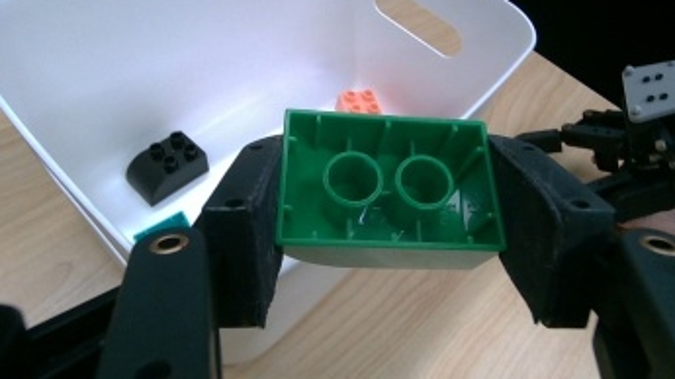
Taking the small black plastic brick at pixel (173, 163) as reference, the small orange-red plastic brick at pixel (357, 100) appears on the right side in the photo.
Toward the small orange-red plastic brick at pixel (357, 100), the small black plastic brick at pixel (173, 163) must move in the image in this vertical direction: up.
